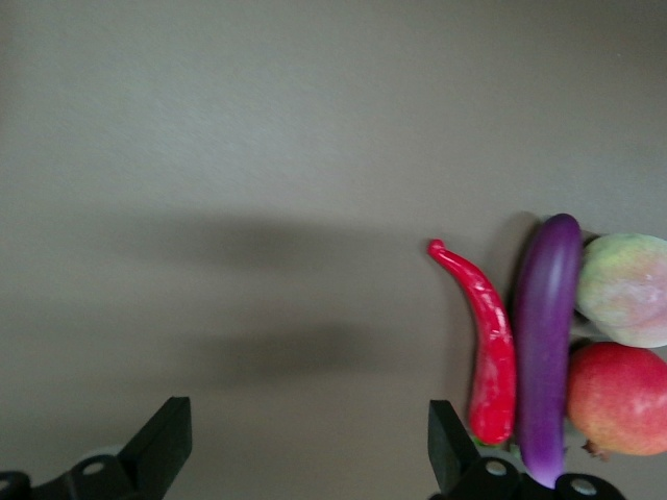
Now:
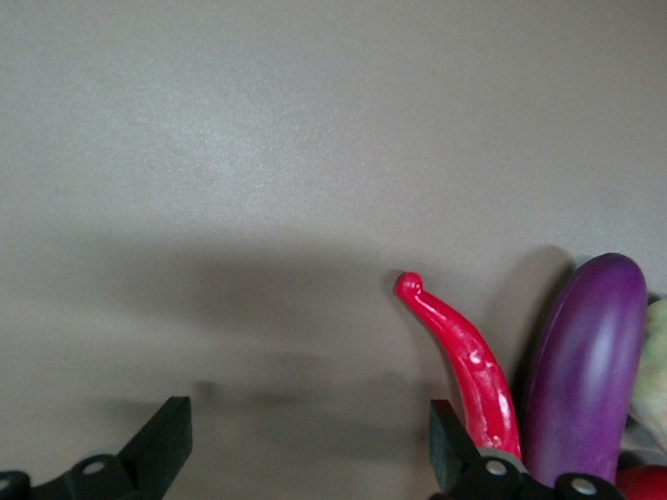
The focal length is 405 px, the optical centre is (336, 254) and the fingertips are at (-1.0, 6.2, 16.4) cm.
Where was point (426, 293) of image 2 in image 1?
[447, 251]
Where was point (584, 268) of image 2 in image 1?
[544, 225]
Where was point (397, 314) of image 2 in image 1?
[429, 266]
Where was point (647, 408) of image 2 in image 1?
[586, 305]
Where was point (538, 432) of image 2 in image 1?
[521, 326]
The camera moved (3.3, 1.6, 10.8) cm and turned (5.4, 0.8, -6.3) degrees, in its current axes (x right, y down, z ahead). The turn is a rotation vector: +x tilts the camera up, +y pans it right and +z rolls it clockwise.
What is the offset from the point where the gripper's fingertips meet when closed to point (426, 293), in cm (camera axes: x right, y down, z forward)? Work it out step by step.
Match in image 1: (447, 251)
Lens distortion: small, but the point shifts too little to triangulate reliably
Depth: about 17.5 cm
Right of the camera = (x - centre x) * depth / focal length = (426 - 336) * 17.5 / 405 = 3.9 cm
Down from the camera = (y - centre y) * depth / focal length = (293 - 254) * 17.5 / 405 = 1.7 cm
From the fingertips = (right, down, depth) - fingertips = (3.9, 1.7, 17.5) - (-1.0, 6.2, 16.4) = (4.9, -4.5, 1.1) cm
Between the fingers? no
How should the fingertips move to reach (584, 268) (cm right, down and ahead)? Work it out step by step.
Match in image 1: (544, 225)
Lens distortion: small
Corrected for the turn = (544, 225) rotated by (-5.4, -0.8, 6.3) degrees = (537, 286)
Shift in x = 537 - 584 = -47 px
Pixels from centre = 537 - 336 = 201 px
Depth = (focal length * move right - pixels from centre * move ahead) / shift = (405 * 3.3 - 201 * 10.8) / (-47) = (1336.5 - 2170.8) / (-47) = -834.3 / (-47) = 17.8 cm
Right of the camera = (x - centre x) * depth / focal length = (584 - 336) * 17.8 / 405 = 10.9 cm
Down from the camera = (y - centre y) * depth / focal length = (268 - 254) * 17.8 / 405 = 0.6 cm
From the fingertips = (right, down, depth) - fingertips = (10.9, 0.6, 17.8) - (-1.0, 6.2, 16.4) = (11.9, -5.6, 1.4) cm
Between the fingers? no
